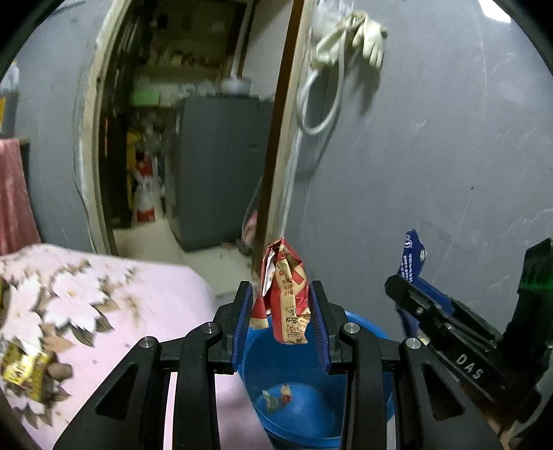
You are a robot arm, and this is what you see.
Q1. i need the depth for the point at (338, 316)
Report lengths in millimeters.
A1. 86 mm

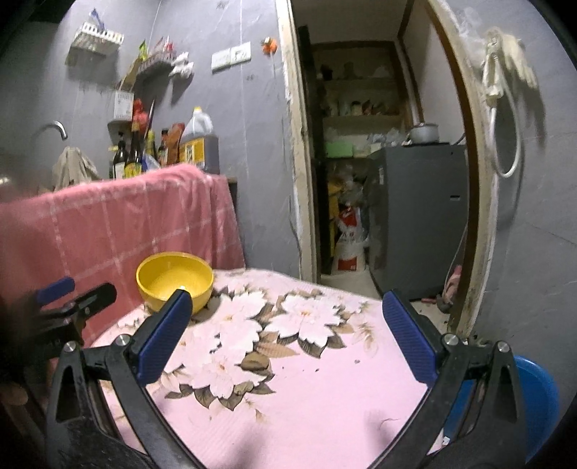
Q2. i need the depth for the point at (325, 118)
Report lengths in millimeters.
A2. 1764 mm

